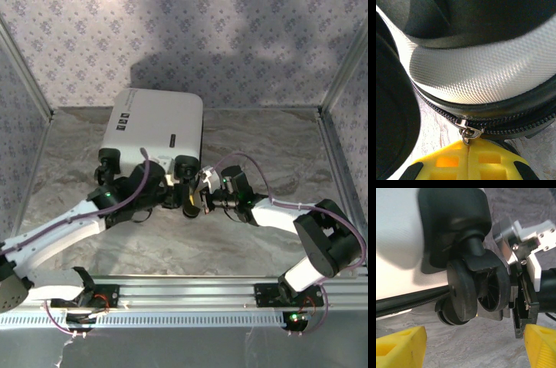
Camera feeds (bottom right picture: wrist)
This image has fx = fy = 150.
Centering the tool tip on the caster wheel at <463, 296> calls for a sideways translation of 0.01 metres left.
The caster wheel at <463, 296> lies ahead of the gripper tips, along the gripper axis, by 0.03 metres.
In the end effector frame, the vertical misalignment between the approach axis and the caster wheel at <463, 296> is 0.01 metres up.
